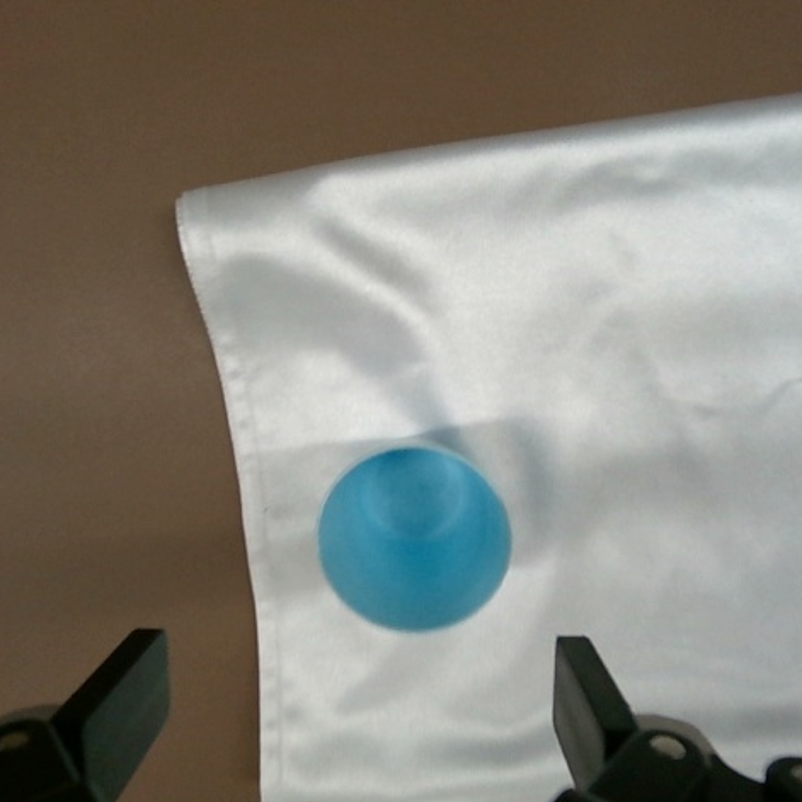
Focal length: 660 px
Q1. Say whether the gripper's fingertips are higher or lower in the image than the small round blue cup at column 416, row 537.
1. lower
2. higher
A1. 1

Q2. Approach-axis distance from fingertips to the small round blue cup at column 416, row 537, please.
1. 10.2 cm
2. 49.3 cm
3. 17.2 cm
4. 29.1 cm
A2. 3

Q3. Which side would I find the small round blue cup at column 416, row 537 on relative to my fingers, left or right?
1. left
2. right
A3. 2

